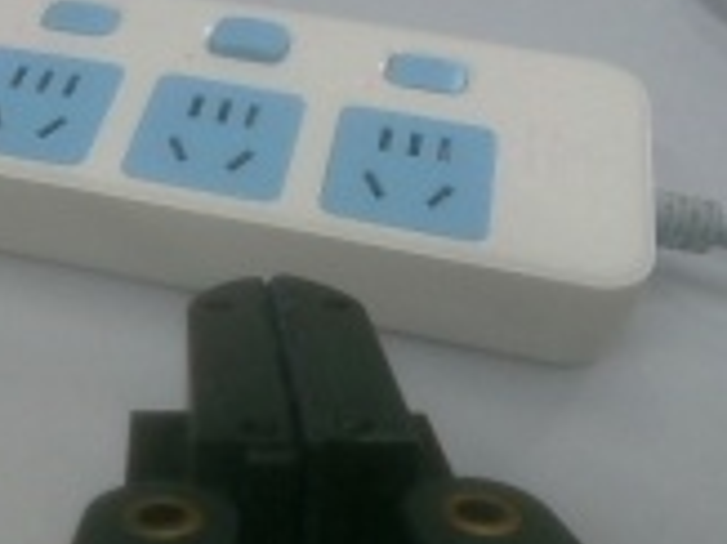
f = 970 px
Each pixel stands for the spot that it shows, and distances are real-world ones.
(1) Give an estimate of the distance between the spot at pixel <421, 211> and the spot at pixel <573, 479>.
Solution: The distance separating the spot at pixel <421, 211> and the spot at pixel <573, 479> is roughly 6.2 centimeters.
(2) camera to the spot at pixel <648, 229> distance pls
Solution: Seen from the camera, the spot at pixel <648, 229> lies at a depth of 21.1 centimeters.
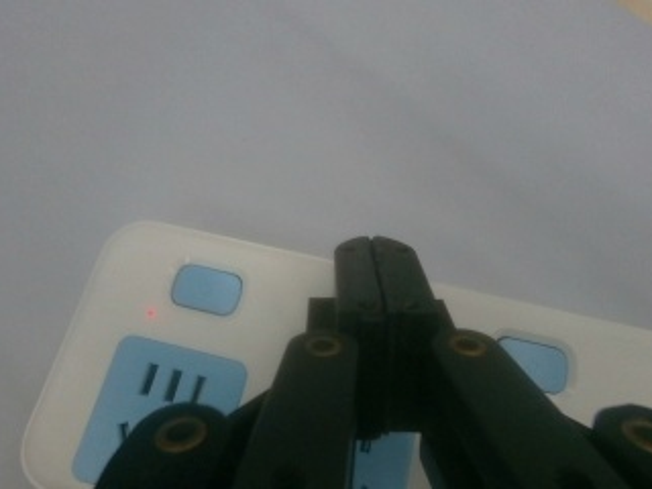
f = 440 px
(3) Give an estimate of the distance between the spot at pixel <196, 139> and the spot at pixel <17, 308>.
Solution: The distance separating the spot at pixel <196, 139> and the spot at pixel <17, 308> is roughly 8.3 centimeters.
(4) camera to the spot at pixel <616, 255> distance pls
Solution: Seen from the camera, the spot at pixel <616, 255> lies at a depth of 15.0 centimeters.
